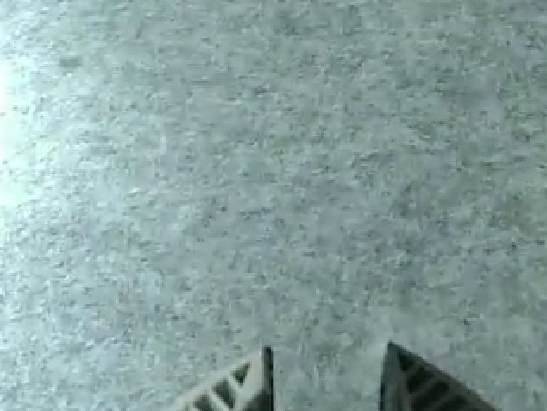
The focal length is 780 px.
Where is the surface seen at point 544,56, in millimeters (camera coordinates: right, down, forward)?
(106, -58, 300)

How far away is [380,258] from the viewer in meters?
0.257

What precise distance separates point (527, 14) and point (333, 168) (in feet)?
0.356

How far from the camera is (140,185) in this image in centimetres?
29.7

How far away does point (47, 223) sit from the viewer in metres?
0.295

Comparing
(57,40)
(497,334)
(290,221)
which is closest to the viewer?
(497,334)

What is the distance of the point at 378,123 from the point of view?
29.4cm

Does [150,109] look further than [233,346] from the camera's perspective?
Yes

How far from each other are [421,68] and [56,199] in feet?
0.490

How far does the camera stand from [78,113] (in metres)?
0.329

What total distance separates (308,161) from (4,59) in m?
0.155

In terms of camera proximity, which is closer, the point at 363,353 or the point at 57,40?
the point at 363,353

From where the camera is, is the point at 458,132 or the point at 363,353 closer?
the point at 363,353

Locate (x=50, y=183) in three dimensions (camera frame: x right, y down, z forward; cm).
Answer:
(-8.5, -0.8, 30.7)

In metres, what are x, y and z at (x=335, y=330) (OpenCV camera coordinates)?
(0.020, 0.040, 0.244)

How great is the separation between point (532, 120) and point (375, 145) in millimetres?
58

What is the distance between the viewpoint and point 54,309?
27.1 cm

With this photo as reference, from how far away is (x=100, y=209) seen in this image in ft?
0.964

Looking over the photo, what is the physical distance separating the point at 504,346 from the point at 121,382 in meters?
0.120

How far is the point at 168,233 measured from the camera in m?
0.281

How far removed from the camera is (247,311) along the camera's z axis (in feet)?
0.836

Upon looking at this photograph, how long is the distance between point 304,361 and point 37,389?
0.283ft

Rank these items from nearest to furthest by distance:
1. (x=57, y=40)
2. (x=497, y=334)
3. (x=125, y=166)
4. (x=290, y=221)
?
(x=497, y=334), (x=290, y=221), (x=125, y=166), (x=57, y=40)
